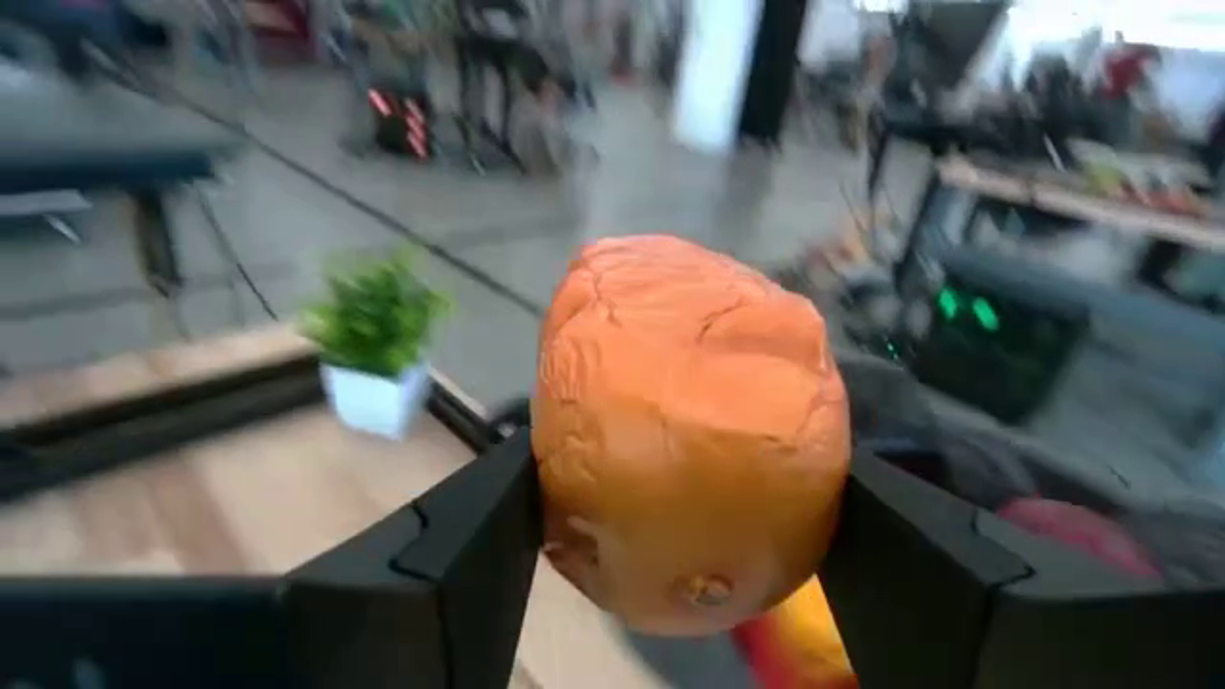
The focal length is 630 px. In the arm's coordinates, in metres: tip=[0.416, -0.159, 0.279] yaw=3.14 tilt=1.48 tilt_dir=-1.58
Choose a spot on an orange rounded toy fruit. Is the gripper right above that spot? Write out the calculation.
Orange rounded toy fruit: at (691, 420)
Spot straight below the gripper: (677, 458)
Offset right in the image ≈ -0.003 m
Offset up in the image ≈ -0.022 m (measured in the arm's xy plane; from this camera angle, the point appears above the landing spot)
Image right, in the arm's axes = (cos(yaw), sin(yaw)) = (cos(3.14), sin(3.14)) = (-1.000, 0.002)
Image up, in the arm's axes = (-sin(yaw), cos(yaw)) = (-0.002, -1.000)
Move = offset right × image right + offset up × image up = -0.003 × (-1.000, 0.002) + (-0.022) × (-0.002, -1.000) = (0.003, 0.022) m
Target = tip + move = (0.416, -0.159) + (0.003, 0.022) = (0.419, -0.137) m
Length of the move = √(0.003² + 0.022²) = 0.022 m
Lined up (within 0.02 m)? 0.022 ≥ 0.02, so no
